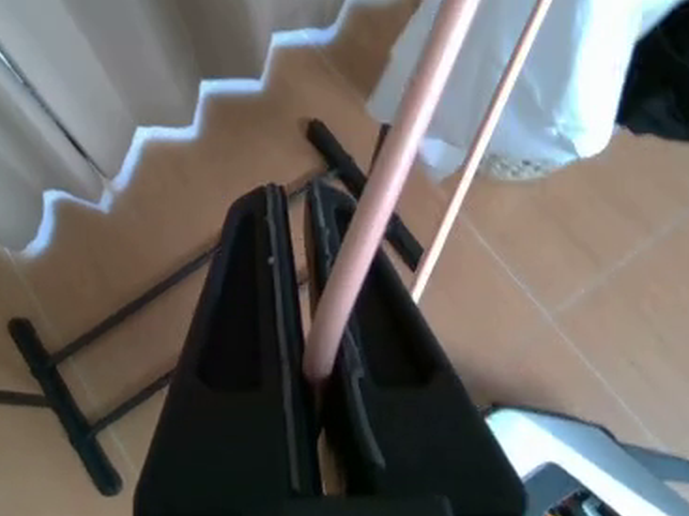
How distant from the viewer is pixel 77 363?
1176 mm

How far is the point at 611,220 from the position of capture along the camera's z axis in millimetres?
1345

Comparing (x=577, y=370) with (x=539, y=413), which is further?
(x=577, y=370)

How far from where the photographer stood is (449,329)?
125.6 cm

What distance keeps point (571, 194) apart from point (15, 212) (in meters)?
1.146

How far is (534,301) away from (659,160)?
423 mm

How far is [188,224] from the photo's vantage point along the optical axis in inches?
49.61

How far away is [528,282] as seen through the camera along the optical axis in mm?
1296

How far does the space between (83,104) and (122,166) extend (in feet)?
0.901

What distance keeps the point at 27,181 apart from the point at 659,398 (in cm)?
126.9

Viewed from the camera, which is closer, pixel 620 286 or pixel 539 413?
pixel 539 413

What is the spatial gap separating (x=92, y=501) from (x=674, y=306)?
1.180 meters

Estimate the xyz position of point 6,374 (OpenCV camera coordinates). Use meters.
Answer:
(-0.683, 0.239, 1.153)

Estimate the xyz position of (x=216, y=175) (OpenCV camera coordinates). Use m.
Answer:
(-0.278, -0.179, 1.293)

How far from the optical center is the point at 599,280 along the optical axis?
1.306 m

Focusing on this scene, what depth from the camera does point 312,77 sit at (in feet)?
4.516

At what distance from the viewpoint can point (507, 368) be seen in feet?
4.076

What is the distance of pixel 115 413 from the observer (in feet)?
3.756

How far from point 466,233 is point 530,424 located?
0.460 m

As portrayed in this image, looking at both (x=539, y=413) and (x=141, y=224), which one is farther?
(x=141, y=224)

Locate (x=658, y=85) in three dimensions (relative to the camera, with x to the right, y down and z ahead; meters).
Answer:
(0.482, -0.271, 1.025)
